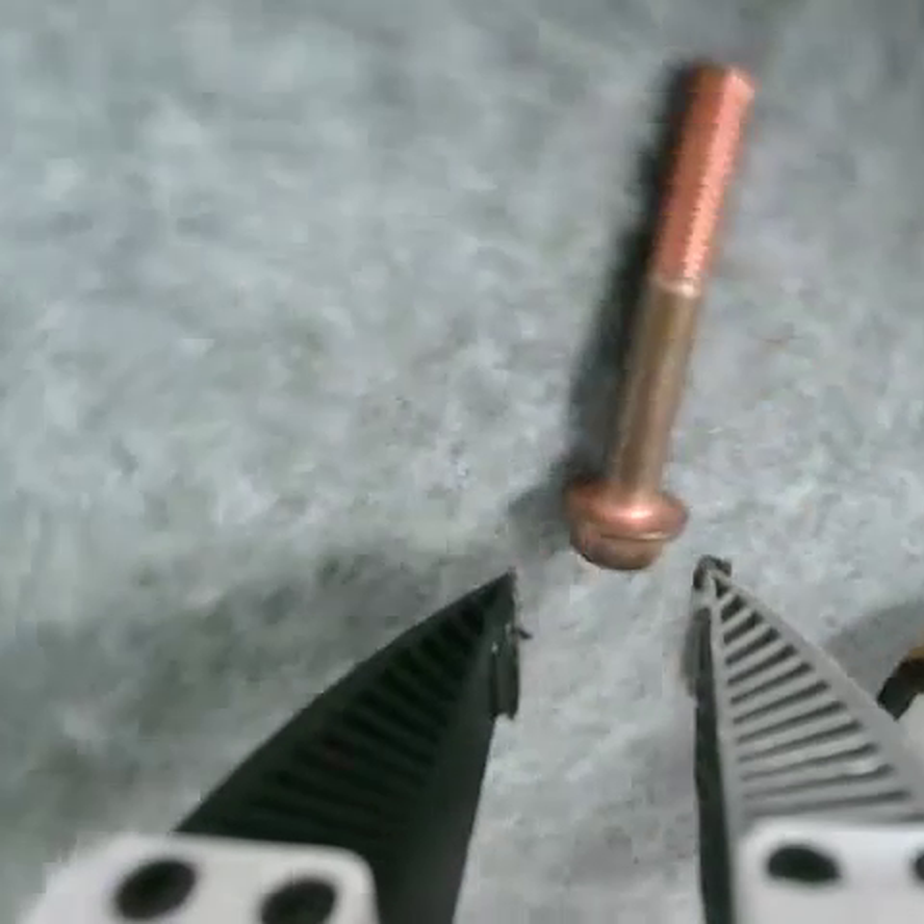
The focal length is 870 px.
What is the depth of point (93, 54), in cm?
9.6
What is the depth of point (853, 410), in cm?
15.4
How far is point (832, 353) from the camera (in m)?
0.146
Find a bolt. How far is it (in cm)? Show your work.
Pixel: (665, 328)
Endpoints: (616, 569), (697, 66)
Size in the image = √((697 - 616)² + (569 - 66)²) = 509 px
Real size ≈ 7.4 cm
Depth = focal length · real size / size in the image = 870 · 7.4 / 509 = 12.6 cm
